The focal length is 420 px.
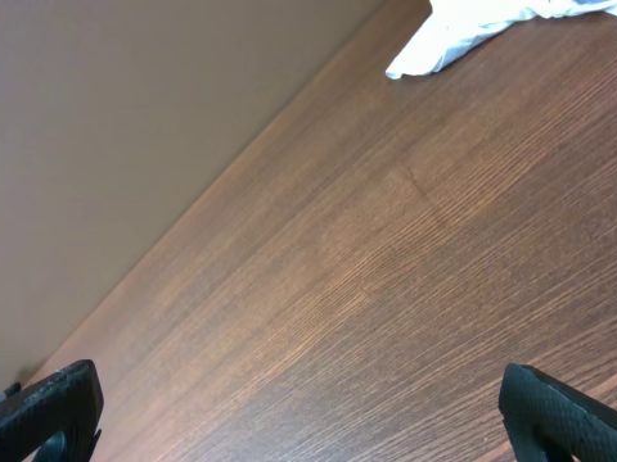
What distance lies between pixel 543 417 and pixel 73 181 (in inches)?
24.59

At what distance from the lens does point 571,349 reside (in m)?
0.19

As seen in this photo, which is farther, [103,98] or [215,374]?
[103,98]

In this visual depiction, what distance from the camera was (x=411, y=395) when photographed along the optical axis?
23.4 centimetres

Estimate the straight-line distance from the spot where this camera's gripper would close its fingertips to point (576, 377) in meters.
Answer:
0.15

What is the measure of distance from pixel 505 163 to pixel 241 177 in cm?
36.9

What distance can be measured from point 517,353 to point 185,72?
49.2cm

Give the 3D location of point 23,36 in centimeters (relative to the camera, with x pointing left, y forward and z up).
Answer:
(31.5, 45.7, 21.6)

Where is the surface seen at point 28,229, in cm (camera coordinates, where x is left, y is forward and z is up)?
(40.1, 59.5, 0.3)

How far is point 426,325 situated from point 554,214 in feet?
0.31

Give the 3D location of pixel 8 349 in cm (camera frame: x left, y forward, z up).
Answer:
(51.9, 71.5, -20.6)

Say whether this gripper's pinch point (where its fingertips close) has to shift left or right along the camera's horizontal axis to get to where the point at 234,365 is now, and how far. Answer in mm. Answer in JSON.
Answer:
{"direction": "left", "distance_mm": 64}

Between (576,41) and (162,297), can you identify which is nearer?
(576,41)

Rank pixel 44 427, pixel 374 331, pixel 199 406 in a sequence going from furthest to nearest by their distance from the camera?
pixel 199 406, pixel 374 331, pixel 44 427

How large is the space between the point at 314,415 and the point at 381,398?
5.3cm

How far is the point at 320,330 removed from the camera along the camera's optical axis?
0.31 meters

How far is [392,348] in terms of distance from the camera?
0.26m

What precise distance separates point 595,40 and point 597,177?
115 mm

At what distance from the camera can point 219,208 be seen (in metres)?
0.57

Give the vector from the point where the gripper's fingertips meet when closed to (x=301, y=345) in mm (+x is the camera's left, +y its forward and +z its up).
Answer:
(5, 222, -53)

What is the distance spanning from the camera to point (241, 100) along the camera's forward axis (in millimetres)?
574

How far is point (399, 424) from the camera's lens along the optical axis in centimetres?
23.0

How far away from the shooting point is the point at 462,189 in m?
0.29

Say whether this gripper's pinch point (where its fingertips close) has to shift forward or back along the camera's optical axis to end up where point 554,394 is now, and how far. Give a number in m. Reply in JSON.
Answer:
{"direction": "back", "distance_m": 0.018}

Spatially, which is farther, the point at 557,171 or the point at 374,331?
the point at 374,331

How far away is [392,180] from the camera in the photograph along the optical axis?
1.130ft

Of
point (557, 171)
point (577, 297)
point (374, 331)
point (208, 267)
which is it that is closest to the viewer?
point (577, 297)
